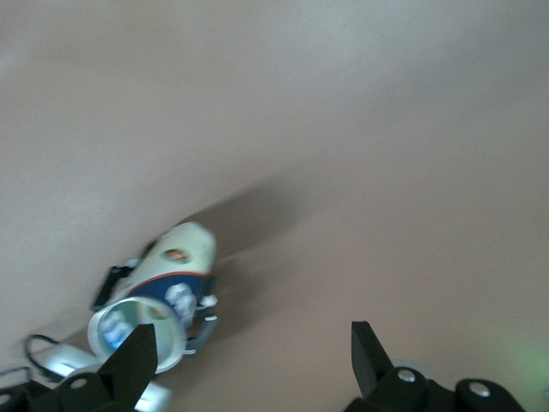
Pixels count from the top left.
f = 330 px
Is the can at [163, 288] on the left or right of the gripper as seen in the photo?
Left
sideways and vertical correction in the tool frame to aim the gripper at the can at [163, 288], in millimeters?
93mm left / 32mm down
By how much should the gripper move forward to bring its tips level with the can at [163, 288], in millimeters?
141mm
